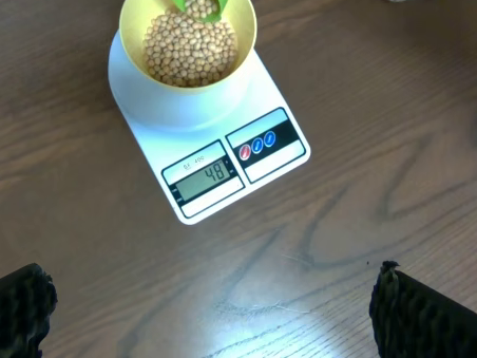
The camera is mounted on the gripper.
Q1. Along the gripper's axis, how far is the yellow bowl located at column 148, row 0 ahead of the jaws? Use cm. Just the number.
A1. 28

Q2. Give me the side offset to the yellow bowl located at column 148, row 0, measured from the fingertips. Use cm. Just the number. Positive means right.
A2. -6

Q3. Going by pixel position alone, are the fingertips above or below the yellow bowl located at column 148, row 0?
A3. below

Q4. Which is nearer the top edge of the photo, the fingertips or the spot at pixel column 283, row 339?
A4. the fingertips

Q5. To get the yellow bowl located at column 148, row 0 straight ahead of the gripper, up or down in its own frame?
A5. up

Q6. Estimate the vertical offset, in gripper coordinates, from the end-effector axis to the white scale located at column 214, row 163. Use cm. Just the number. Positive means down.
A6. 7

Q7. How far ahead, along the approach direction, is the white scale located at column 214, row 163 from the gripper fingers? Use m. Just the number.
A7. 0.24

